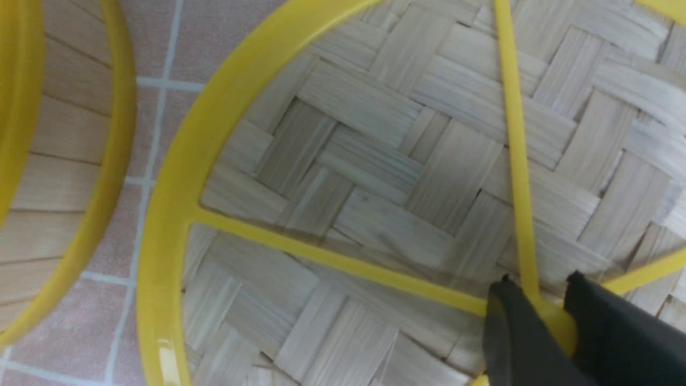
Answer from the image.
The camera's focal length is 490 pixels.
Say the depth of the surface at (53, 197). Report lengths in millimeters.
About 173 mm.
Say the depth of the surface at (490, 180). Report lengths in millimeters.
About 138 mm.
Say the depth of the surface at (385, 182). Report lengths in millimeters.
About 142 mm.
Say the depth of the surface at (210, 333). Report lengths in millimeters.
About 146 mm.
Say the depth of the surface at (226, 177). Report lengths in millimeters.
About 150 mm.
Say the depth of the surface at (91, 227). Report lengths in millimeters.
About 203 mm.
